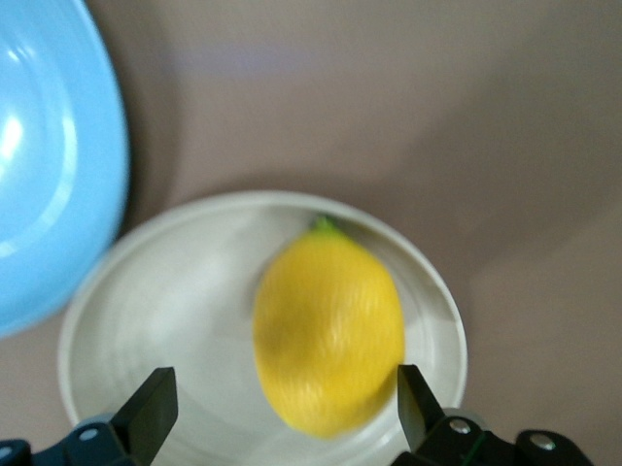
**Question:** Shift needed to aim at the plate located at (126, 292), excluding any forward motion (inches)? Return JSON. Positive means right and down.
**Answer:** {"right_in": -3.1, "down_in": -1.2}

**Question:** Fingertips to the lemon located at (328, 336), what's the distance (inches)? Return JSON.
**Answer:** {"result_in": 1.3}

